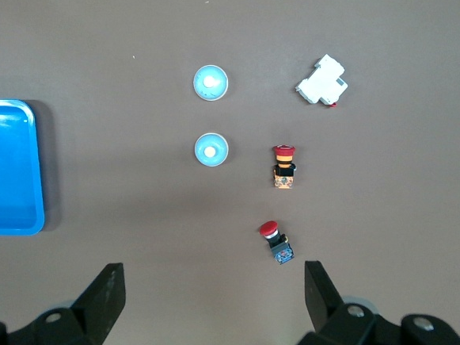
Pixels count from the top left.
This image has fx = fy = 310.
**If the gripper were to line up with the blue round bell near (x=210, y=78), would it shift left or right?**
left

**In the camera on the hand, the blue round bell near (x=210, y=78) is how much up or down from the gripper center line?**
up by 149 mm

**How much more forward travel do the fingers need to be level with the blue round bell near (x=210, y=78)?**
about 389 mm

